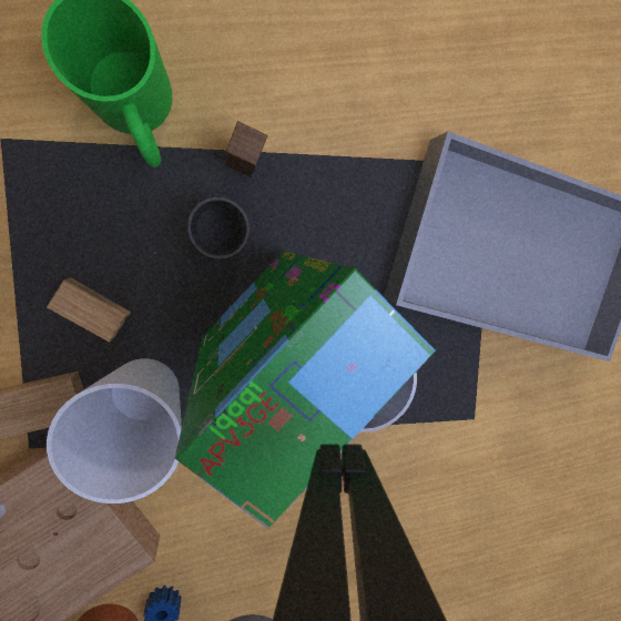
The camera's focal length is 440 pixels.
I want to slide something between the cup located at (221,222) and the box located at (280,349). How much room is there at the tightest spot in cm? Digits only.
3.1
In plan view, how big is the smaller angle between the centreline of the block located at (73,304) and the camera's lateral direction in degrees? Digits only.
34
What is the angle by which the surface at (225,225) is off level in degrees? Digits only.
0
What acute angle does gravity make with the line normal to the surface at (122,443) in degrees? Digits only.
83
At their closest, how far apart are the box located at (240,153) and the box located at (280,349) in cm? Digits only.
7.1
